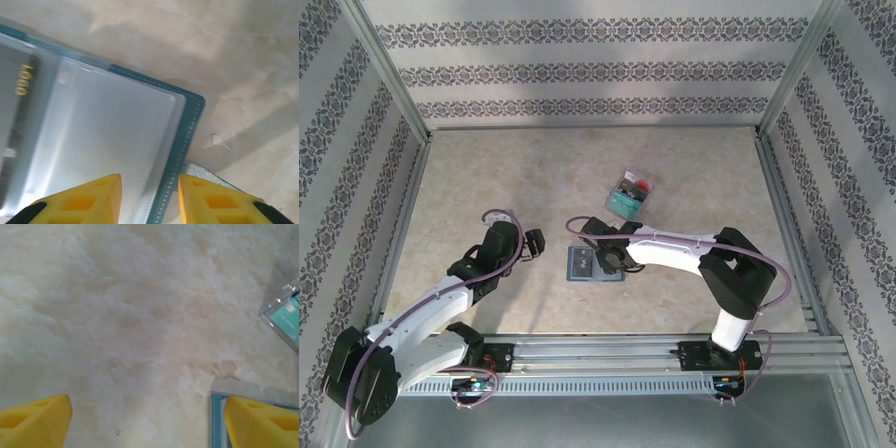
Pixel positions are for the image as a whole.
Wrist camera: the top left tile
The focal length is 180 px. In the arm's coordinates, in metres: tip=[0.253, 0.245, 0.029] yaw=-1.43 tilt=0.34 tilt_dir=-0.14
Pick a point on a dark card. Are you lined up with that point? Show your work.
Dark card: pixel (18, 84)
Going straight down, the gripper lands at: (148, 171)
Offset right in the picture ≈ -0.065 m
Offset up in the picture ≈ 0.050 m
Picture right, in the arm's axes = (cos(yaw), sin(yaw)) = (cos(-1.43), sin(-1.43)) = (0.140, -0.990)
Picture up, in the arm's axes = (-sin(yaw), cos(yaw)) = (0.990, 0.140)
Move = offset right * picture right + offset up * picture up = -0.065 * (0.140, -0.990) + 0.050 * (0.990, 0.140) = (0.040, 0.071) m
Target = tip + move = (0.253, 0.245) + (0.040, 0.071) = (0.293, 0.316) m
Length of the move = sqrt(0.040^2 + 0.071^2) = 0.081 m
Lined up (within 0.02 m)? 0.081 >= 0.02, so no
